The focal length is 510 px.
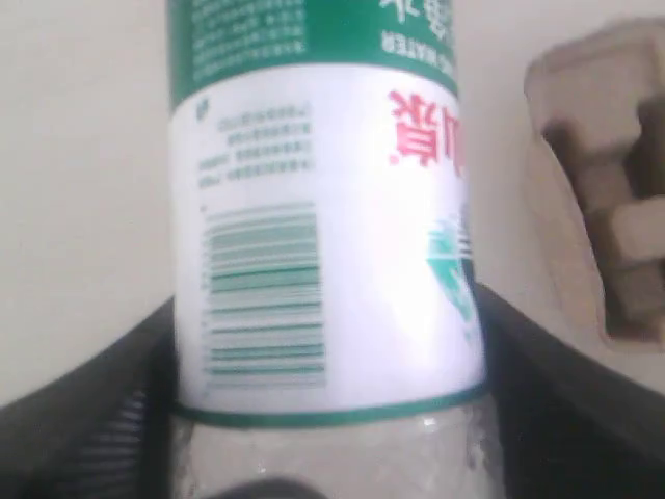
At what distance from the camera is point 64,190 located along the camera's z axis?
0.283 metres

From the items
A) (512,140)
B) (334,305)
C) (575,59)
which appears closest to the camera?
(334,305)

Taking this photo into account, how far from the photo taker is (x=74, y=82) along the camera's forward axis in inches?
11.53

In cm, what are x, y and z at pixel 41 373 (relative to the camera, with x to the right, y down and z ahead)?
(-14.8, 7.5, 26.5)

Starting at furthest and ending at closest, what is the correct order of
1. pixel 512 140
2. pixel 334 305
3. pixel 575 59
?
1. pixel 512 140
2. pixel 575 59
3. pixel 334 305

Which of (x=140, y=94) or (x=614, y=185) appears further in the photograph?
(x=140, y=94)

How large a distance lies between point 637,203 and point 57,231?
0.280 meters

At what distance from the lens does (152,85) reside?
0.288m

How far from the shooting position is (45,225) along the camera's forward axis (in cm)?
28.0

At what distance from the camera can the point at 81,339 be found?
267 mm

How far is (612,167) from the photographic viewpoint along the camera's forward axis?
218mm

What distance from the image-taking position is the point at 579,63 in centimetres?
20.7

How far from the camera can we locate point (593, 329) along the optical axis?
0.240m

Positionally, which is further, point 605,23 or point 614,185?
point 605,23

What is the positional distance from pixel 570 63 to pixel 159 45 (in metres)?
0.214

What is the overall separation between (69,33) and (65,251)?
12.7 cm

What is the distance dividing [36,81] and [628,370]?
0.344 meters

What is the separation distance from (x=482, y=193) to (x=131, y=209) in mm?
185

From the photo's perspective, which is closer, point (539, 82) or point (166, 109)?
point (539, 82)

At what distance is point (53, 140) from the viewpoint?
0.288m

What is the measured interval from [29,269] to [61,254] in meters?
0.019

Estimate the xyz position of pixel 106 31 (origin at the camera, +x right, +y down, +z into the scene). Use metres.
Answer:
(-0.128, -0.112, 0.296)

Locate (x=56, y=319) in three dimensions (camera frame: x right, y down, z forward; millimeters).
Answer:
(-143, 49, 270)
